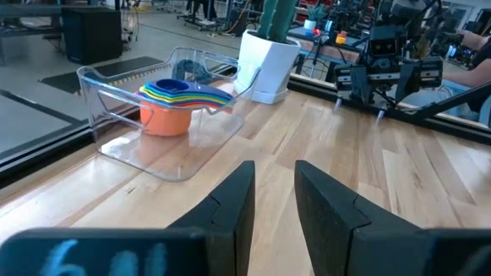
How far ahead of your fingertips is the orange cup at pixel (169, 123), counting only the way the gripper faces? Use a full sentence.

For the fingertips to be even with the orange cup at pixel (169, 123), the arm must advance 0.294 meters.

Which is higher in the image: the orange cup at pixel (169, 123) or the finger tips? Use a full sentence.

The orange cup at pixel (169, 123) is higher in the image.

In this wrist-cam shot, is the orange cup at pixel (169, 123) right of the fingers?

no

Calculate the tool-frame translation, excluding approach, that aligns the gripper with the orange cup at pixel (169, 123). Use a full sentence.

The alignment correction needed for the orange cup at pixel (169, 123) in the end effector's frame is 0.138 meters left and 0.082 meters down.

